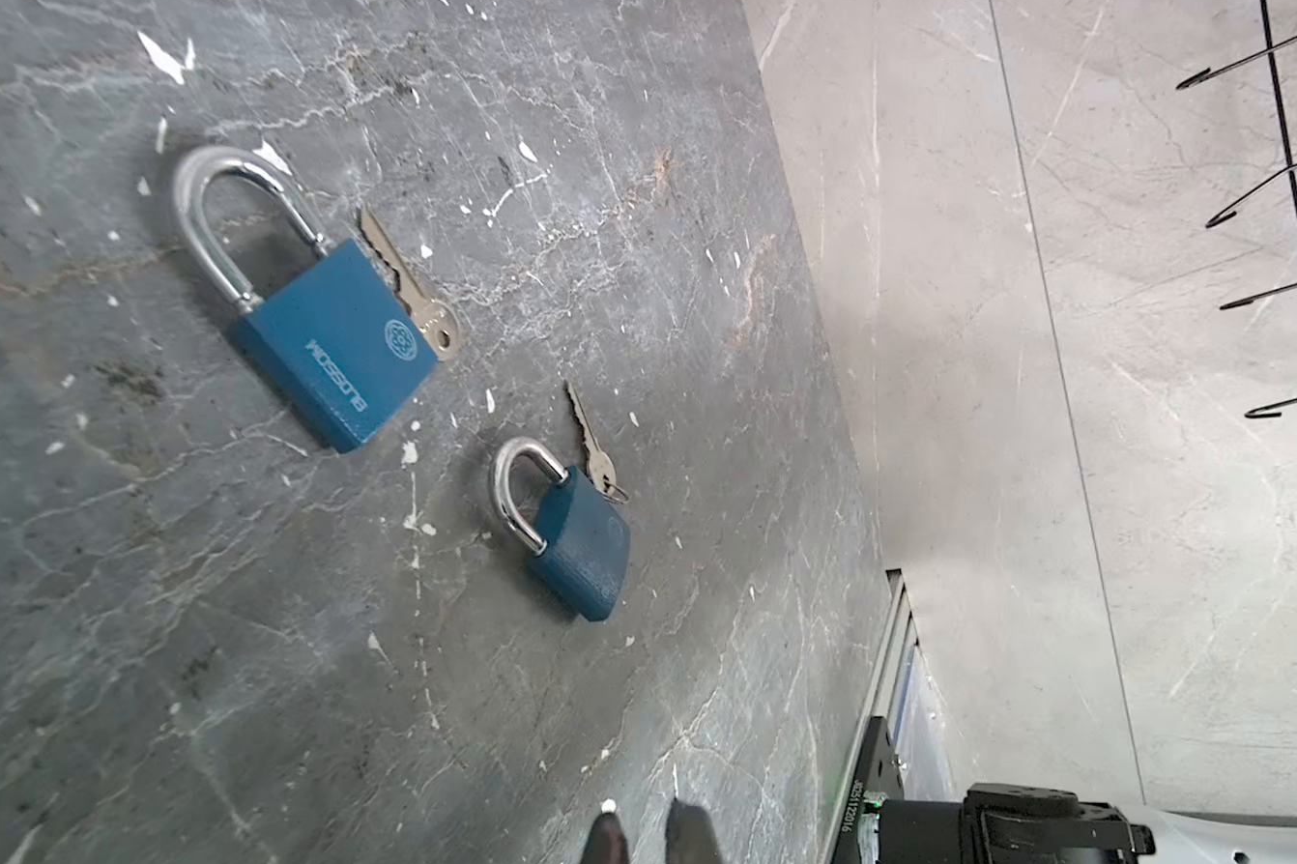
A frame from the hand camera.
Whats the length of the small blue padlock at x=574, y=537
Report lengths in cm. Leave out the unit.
6.2
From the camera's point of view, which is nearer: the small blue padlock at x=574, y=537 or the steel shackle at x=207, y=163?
steel shackle
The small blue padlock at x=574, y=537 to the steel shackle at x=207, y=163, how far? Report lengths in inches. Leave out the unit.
5.0
